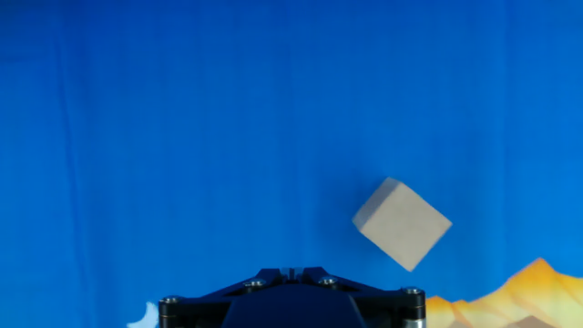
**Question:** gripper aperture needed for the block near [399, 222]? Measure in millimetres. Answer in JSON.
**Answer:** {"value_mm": 73}

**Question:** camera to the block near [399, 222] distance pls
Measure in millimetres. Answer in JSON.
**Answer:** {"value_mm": 371}

